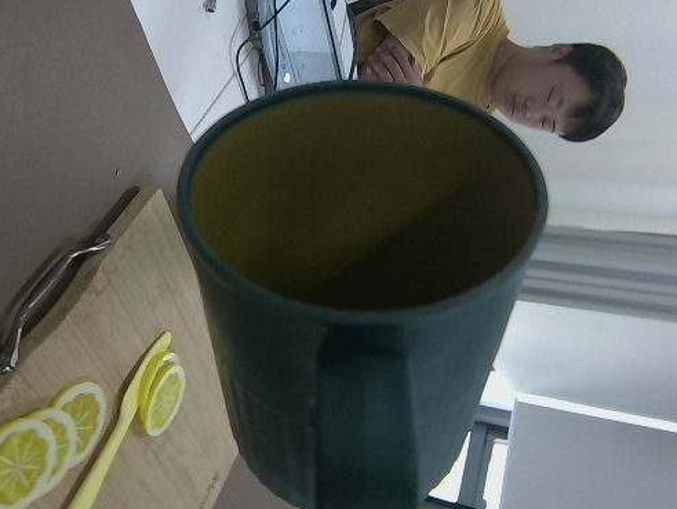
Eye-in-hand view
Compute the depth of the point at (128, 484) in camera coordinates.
19.8 in
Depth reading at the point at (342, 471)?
4.5 in
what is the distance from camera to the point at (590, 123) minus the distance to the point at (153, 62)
35.9 in
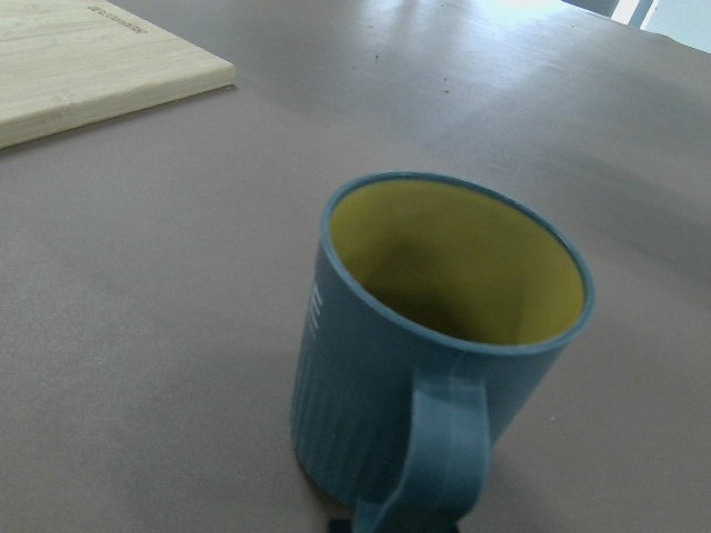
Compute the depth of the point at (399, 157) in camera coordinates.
15.7 in
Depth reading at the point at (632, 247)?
14.5 in
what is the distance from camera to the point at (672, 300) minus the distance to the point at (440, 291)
5.2 in
